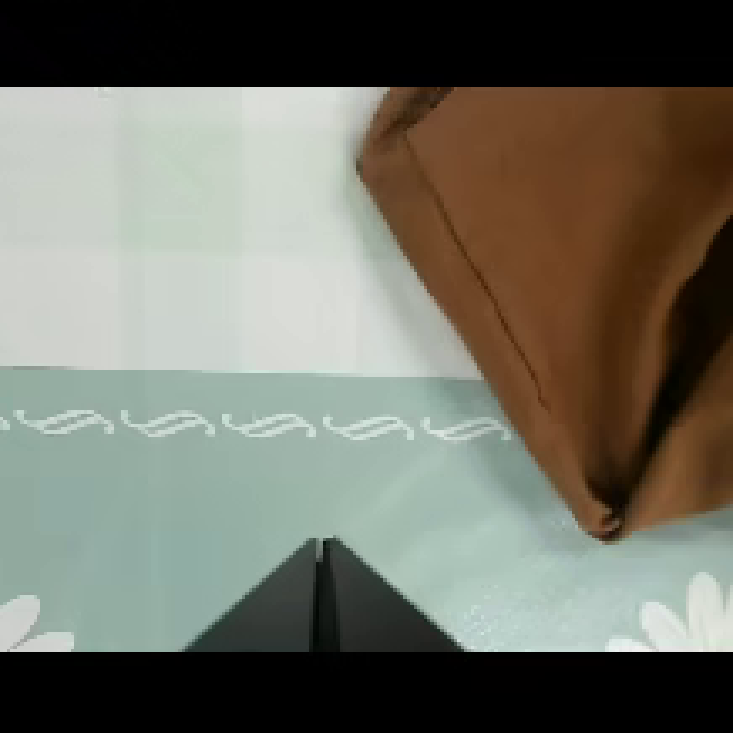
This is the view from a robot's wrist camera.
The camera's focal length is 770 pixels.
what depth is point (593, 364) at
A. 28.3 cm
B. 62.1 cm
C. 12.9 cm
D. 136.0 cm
A
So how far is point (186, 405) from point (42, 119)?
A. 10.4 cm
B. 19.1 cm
A
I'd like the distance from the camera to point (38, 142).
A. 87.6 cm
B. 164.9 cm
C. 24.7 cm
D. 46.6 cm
C
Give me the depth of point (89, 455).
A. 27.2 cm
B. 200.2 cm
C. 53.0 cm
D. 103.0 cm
A
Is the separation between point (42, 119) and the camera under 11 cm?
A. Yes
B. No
B
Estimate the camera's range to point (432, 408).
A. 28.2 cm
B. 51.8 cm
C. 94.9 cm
A
